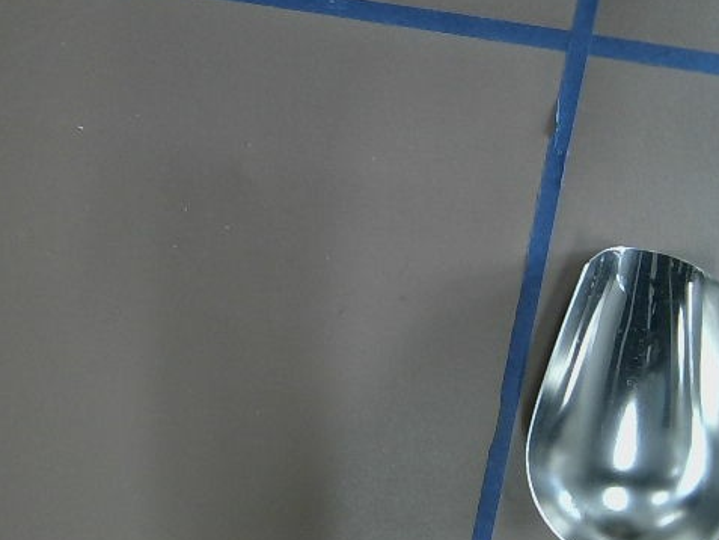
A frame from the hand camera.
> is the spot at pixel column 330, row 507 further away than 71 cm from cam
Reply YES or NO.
NO
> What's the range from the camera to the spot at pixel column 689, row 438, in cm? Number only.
32.8
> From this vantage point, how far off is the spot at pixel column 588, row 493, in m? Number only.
0.333
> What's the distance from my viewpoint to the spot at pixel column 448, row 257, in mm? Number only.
353
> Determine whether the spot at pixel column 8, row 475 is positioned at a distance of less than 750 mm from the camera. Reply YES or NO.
YES
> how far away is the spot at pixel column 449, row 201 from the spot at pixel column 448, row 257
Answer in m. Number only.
0.028
